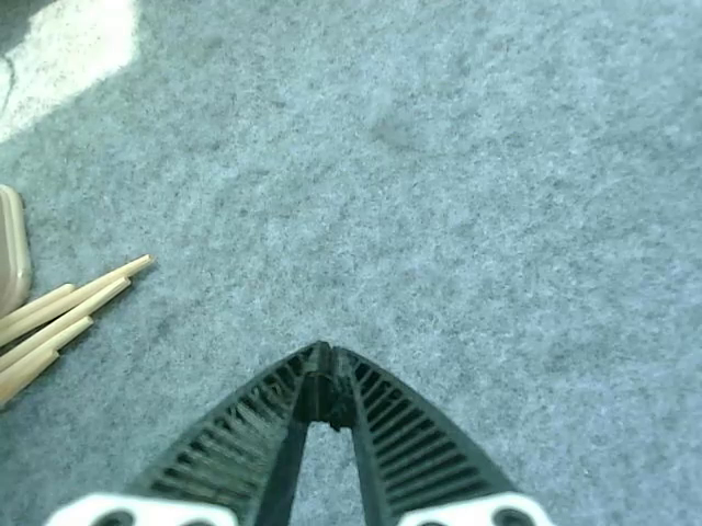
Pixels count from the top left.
- the surface at (126, 350) distance to camera: 0.189 meters
- farther target (the surface at (205, 180), the surface at (165, 442)): the surface at (205, 180)
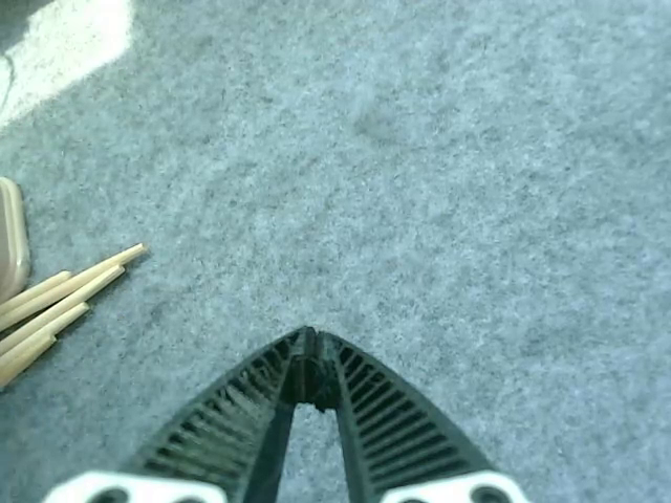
- the surface at (70, 201) distance to camera: 0.222 meters
- farther target (the surface at (146, 278), the surface at (39, 59)): the surface at (39, 59)
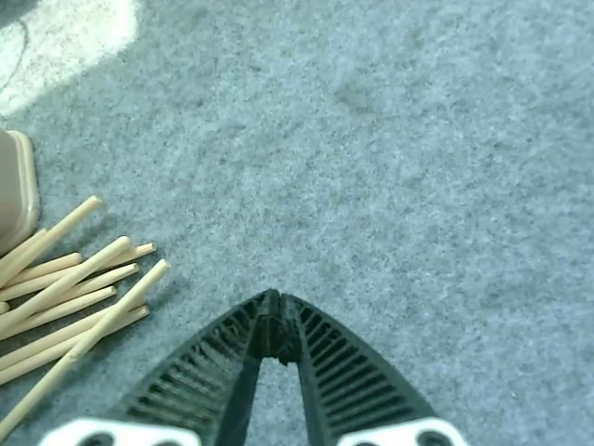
- the surface at (159, 111) distance to camera: 0.216 meters
- farther target (the surface at (78, 359), the surface at (540, 274)): the surface at (78, 359)
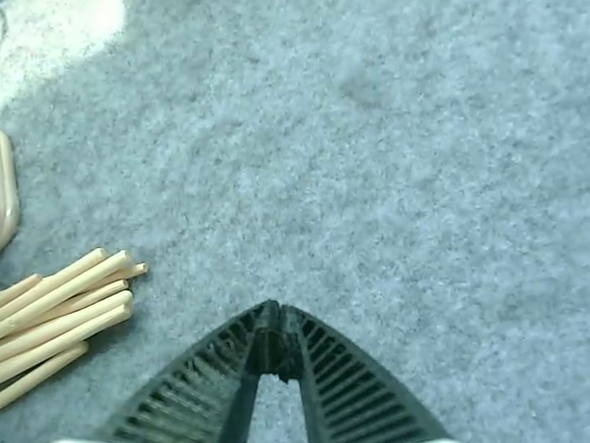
- the surface at (50, 54) distance to camera: 0.251 meters
- farther target (the surface at (71, 164), the surface at (546, 287)): the surface at (71, 164)
